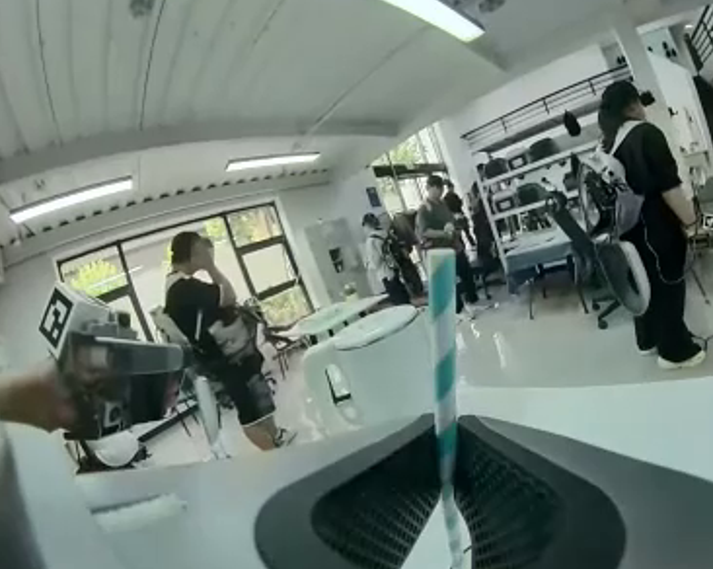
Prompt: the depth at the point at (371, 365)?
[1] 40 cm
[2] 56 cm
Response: 1

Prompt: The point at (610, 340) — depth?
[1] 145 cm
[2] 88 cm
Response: 1

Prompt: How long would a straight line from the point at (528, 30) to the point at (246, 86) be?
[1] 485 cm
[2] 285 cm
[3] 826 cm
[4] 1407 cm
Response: 2

